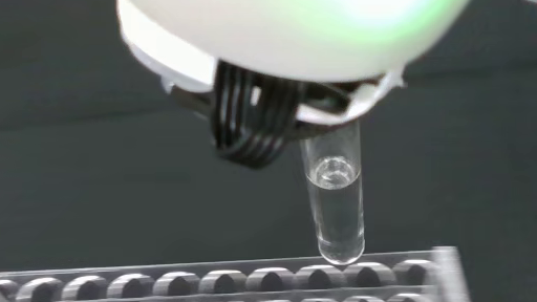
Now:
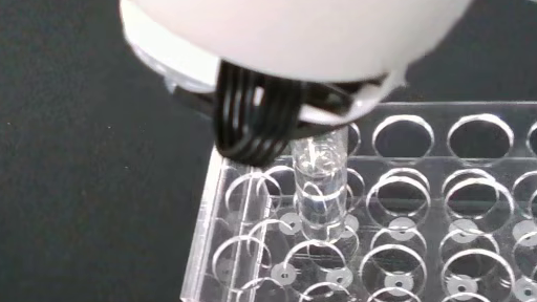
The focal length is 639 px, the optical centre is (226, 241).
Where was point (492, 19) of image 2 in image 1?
[190, 190]
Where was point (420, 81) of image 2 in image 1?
[141, 236]
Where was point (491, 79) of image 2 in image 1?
[187, 233]
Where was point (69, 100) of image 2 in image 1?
out of view
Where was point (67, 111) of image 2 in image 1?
out of view
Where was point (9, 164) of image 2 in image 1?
out of view
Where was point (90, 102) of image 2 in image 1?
out of view
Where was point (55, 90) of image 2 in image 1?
out of view
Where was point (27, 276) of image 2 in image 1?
out of view
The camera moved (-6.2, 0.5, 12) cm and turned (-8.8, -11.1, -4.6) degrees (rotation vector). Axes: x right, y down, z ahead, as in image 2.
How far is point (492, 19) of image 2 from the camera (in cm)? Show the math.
Match in image 1: (190, 190)
Lens distortion: small
Without the rotation = (190, 190) rotated by (8.8, 11.1, 4.6) degrees = (324, 90)
Parallax in x = 324 - 492 = -168 px
Pixels from centre = 324 - 226 = 98 px
Depth = (focal length * move right - pixels from centre * move ahead) / parallax = (639 * (-6.2) - 98 * 12) / (-168) = (-3961.8 - 1176) / (-168) = -5137.8 / (-168) = 30.6 cm
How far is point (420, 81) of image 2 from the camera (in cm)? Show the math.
Match in image 1: (141, 236)
Lens distortion: small
Without the rotation = (141, 236) rotated by (8.8, 11.1, 4.6) degrees = (270, 135)
Parallax in x = 270 - 420 = -150 px
Pixels from centre = 270 - 226 = 44 px
Depth = (focal length * move right - pixels from centre * move ahead) / parallax = (639 * (-6.2) - 44 * 12) / (-150) = (-3961.8 - 528) / (-150) = -4489.8 / (-150) = 29.9 cm
